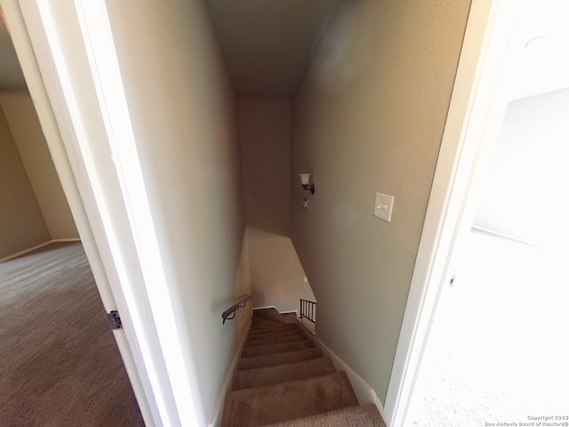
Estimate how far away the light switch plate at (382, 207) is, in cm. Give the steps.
Edges: (385, 194), (382, 219)
True size ≈ 12.6 cm
Size in the image = sqrt((385 - 382)^2 + (219 - 194)^2) = 25 px
Focal length ≈ 190 px
Distance from the camera = focal length * true size / size in the image = 190 * 12.6 / 25 = 95.8 cm
